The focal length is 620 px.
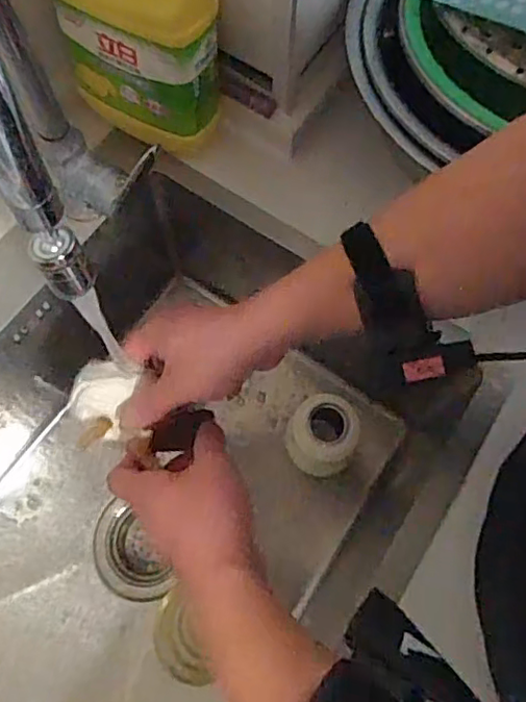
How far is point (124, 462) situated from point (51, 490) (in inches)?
10.65

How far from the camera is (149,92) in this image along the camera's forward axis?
512 mm

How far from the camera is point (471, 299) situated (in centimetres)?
36.7

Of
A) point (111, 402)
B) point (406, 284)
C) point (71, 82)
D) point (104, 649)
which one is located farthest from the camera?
point (104, 649)

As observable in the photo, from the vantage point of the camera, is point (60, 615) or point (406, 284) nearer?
point (406, 284)

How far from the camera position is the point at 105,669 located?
63.6cm

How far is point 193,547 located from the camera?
37.5cm

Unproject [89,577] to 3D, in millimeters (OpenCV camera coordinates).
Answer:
(-179, 223, 663)

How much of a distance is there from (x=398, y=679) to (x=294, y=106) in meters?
0.462

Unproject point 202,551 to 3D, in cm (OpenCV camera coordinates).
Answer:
(-3.6, 11.0, 37.1)

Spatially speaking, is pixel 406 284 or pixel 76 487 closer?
pixel 406 284

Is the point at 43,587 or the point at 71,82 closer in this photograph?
the point at 71,82

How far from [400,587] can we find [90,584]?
0.340 metres

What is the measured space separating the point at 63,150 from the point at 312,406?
323 millimetres

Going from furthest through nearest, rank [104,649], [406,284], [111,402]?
[104,649] > [111,402] > [406,284]

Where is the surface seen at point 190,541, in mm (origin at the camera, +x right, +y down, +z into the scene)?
(-44, 106, 378)

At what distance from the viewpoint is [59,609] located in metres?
0.654

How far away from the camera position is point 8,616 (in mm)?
650

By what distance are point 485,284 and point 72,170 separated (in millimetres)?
340

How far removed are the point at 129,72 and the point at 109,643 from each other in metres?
0.541

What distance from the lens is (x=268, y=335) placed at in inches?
15.65

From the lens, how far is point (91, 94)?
0.560 m

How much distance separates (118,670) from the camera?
63.6 centimetres
